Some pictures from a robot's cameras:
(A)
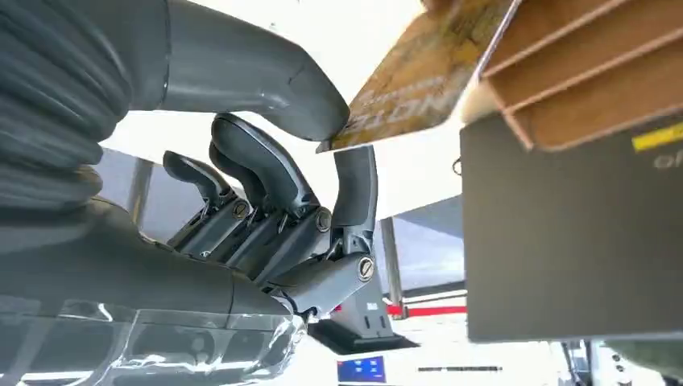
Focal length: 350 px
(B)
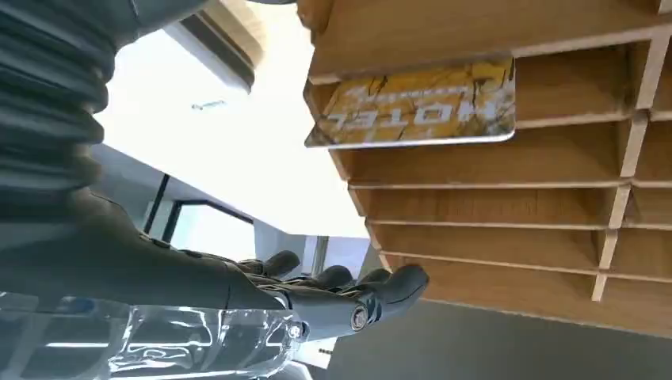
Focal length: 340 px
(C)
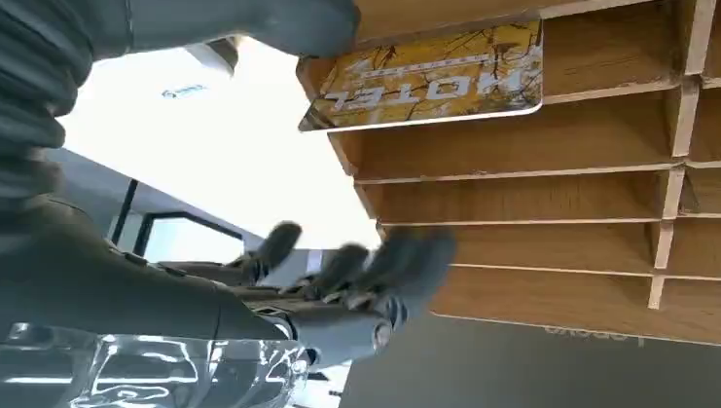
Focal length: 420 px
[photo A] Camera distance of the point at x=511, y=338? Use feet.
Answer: 0.8
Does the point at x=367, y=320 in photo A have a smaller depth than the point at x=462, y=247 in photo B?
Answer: No.
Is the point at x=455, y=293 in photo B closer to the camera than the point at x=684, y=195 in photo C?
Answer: No.
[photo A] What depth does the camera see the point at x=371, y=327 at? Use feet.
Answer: 4.6
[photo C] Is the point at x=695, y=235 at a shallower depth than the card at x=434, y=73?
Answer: No.
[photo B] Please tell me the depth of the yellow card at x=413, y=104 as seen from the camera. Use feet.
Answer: 0.3
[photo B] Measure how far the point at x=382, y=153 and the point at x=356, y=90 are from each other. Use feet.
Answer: 0.2
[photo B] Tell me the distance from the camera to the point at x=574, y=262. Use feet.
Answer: 0.5
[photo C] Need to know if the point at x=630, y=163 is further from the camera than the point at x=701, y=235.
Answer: No.
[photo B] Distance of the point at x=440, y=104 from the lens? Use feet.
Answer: 0.3
